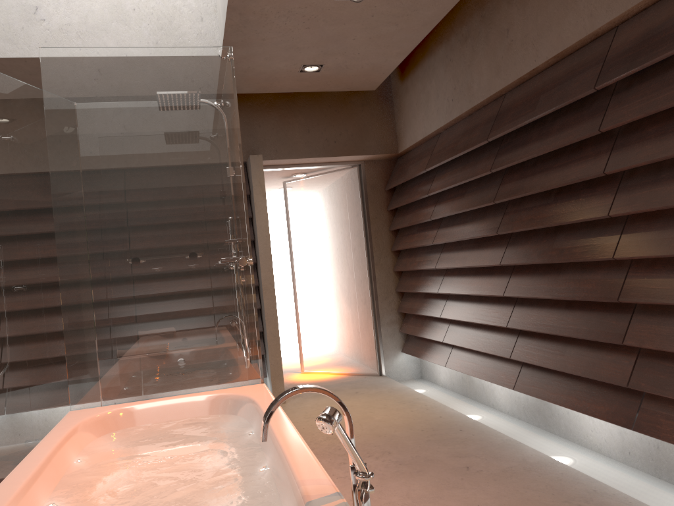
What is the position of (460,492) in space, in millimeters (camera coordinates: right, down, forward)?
(542, 1051, 2564)

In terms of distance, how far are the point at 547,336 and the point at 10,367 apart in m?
2.81

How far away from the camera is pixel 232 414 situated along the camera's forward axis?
2653 millimetres

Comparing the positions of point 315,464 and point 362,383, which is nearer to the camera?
point 315,464

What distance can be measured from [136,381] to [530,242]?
2.22 m

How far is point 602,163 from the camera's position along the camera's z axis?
104 inches

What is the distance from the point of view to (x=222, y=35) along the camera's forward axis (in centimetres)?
359

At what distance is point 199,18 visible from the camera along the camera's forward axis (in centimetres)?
383

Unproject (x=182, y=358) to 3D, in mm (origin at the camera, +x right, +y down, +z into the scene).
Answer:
(-747, 511, 2825)

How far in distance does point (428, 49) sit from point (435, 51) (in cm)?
14

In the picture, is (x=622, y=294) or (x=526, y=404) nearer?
(x=622, y=294)

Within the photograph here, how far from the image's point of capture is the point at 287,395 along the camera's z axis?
4.50 feet

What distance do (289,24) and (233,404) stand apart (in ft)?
7.25

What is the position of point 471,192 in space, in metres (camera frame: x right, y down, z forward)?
(0.91, -0.41, 3.94)

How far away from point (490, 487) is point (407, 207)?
298 centimetres

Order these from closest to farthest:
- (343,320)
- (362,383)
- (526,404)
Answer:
(526,404), (362,383), (343,320)

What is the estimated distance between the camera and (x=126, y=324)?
277 centimetres

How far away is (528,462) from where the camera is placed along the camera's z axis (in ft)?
9.34

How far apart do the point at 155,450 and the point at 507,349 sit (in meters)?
2.22

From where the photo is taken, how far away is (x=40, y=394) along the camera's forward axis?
9.98 ft

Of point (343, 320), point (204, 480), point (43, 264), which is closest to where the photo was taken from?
point (204, 480)

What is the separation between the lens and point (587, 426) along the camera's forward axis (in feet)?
10.3

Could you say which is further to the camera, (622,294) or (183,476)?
(622,294)
